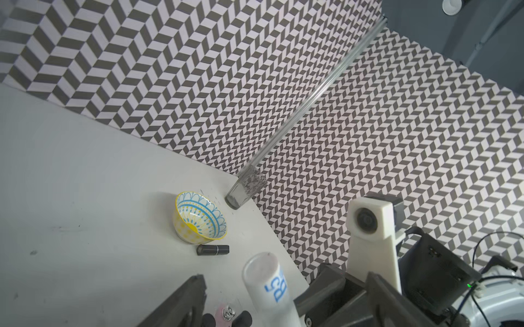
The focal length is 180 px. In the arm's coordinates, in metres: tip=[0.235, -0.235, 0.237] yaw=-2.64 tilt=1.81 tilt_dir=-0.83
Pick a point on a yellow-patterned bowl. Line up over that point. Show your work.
Yellow-patterned bowl: at (199, 220)
Going straight down, the gripper lands at: (271, 286)
Error right in the image ~ -0.066 m
Error up in the image ~ 0.318 m
Image right, in the arm's axes = (cos(yaw), sin(yaw)) = (cos(-2.64), sin(-2.64)) = (-0.877, -0.481)
Image up, in the arm's axes = (-sin(yaw), cos(yaw)) = (0.481, -0.877)
Move = error right * image right + error up * image up = -0.066 * (-0.877, -0.481) + 0.318 * (0.481, -0.877) = (0.211, -0.247) m
Goal = tip + move = (0.235, -0.235) + (0.211, -0.247) = (0.446, -0.482) m
Distance to move = sqrt(0.211**2 + (-0.247)**2) = 0.325 m
Already lined up (within 0.02 m)? 0.325 >= 0.02, so no
